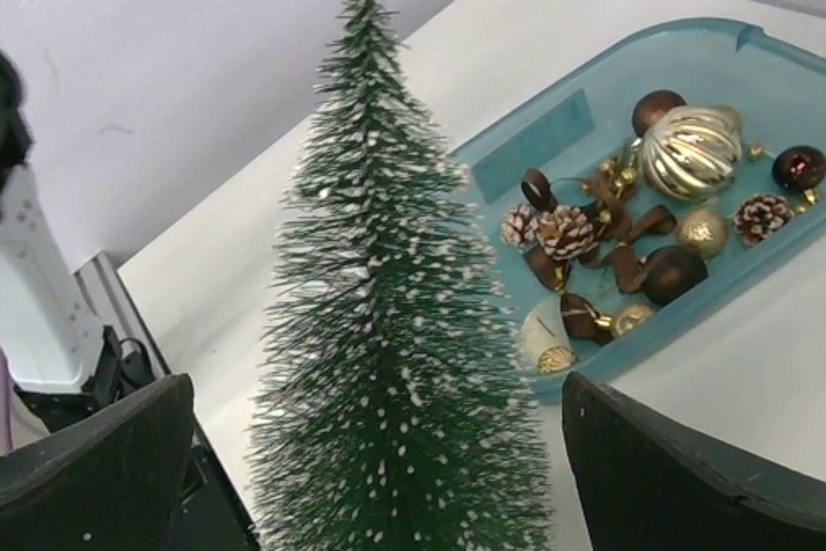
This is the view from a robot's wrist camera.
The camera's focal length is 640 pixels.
From the image, the width of the gold ball near 701,229 is estimated at 0.04 m.
Measured from the camera, the tray is 0.50 m away.
A straight line from the tray near 794,98 to the pinecone near 761,214 would be 0.11 m long.
The distance between the lens and the pinecone near 761,214 is 0.47 m.
